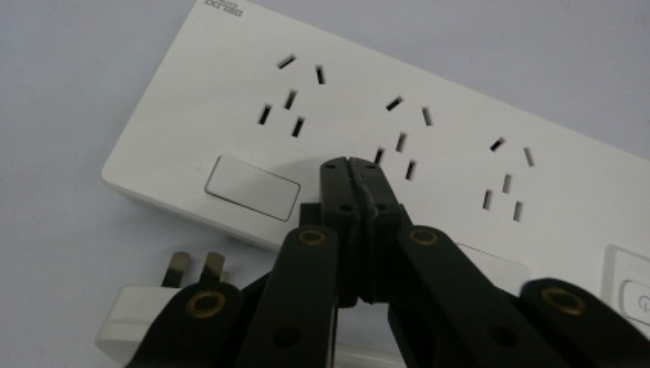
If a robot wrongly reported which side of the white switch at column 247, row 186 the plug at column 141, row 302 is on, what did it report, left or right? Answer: Right
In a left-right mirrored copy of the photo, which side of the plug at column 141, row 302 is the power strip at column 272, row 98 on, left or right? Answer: Left
